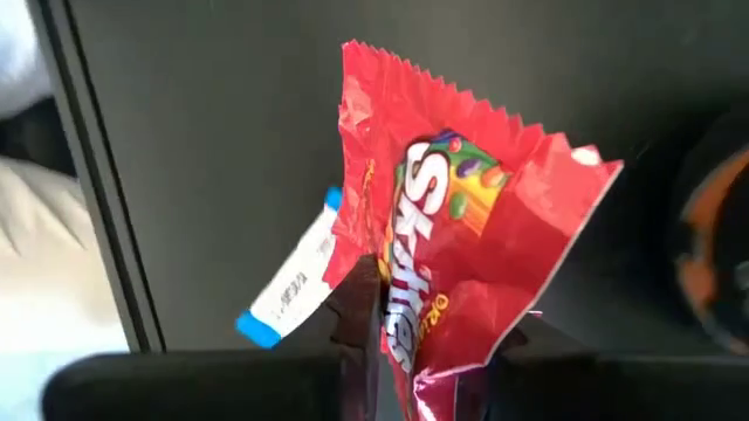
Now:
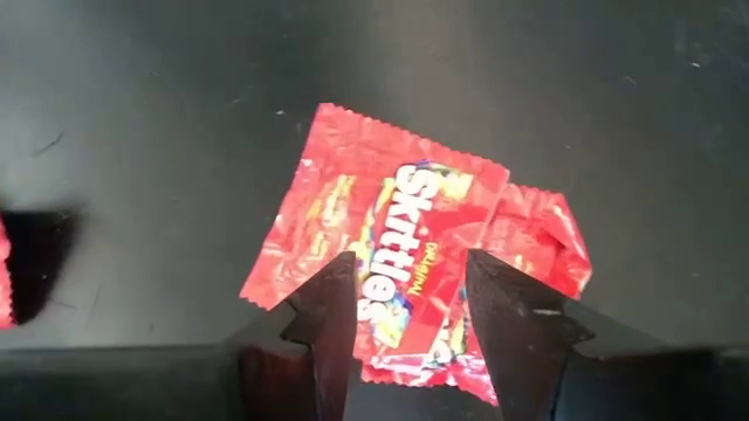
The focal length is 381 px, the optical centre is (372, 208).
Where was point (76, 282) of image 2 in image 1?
out of view
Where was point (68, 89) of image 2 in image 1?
out of view
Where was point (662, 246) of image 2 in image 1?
out of view
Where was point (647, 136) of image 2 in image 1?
out of view
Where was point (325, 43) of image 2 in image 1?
out of view
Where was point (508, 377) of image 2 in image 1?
on the gripper
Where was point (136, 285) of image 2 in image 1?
out of view
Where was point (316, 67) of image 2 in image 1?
out of view
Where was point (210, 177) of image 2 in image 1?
out of view
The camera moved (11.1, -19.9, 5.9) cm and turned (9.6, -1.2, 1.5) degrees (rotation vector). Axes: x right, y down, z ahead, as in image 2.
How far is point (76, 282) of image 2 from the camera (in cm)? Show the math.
Same point in image 1: out of view, so can't triangulate
Depth ≈ 15.7 cm
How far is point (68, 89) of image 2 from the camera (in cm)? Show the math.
Same point in image 1: out of view, so can't triangulate
Depth ≈ 16.2 cm
